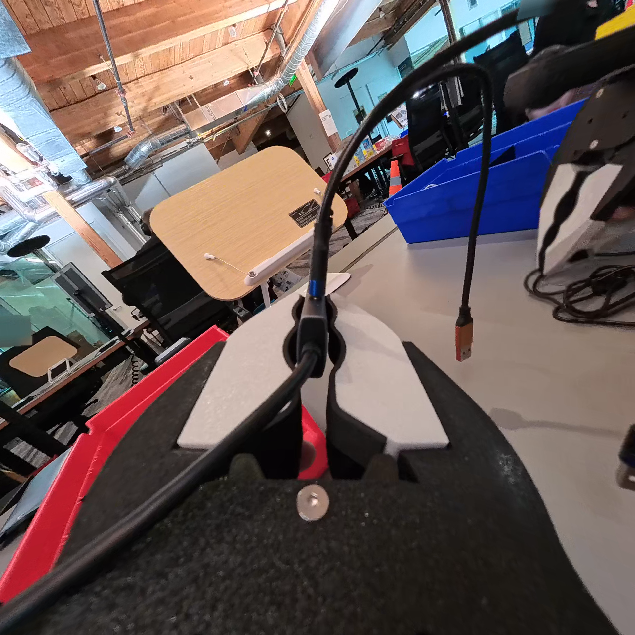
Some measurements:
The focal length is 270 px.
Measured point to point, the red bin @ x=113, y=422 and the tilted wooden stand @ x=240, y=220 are 388 mm apart.
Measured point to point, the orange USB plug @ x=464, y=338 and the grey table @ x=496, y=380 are 67 mm apart.
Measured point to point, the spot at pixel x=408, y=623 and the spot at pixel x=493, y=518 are 25 mm apart.
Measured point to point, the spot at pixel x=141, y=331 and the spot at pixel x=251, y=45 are 5578 mm apart.
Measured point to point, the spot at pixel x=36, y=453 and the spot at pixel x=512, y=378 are 4420 mm apart.
